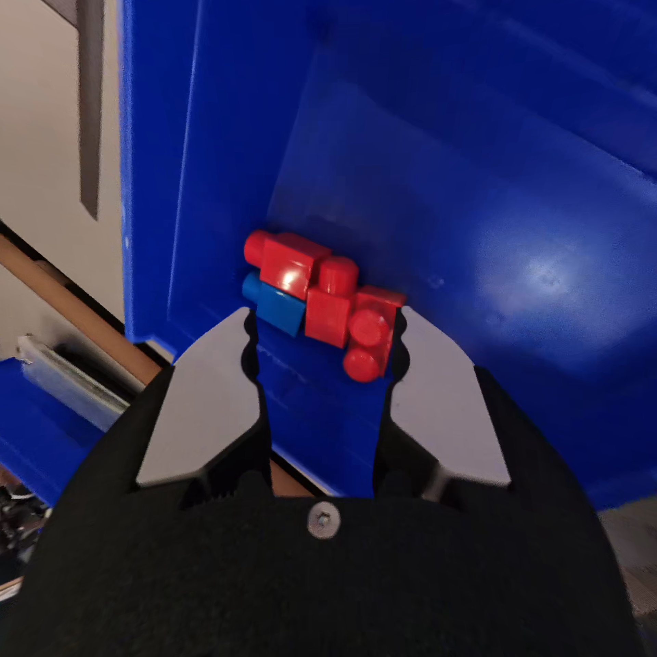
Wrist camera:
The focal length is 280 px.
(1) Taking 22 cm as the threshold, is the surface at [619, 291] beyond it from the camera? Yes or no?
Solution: no
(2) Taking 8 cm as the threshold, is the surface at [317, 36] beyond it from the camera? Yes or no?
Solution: yes
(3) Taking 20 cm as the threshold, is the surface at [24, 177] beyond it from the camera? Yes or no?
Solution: yes
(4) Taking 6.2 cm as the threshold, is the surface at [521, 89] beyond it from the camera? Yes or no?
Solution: yes
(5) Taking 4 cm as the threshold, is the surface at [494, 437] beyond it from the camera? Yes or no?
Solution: yes
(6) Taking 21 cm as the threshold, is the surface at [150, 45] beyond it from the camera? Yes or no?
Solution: no
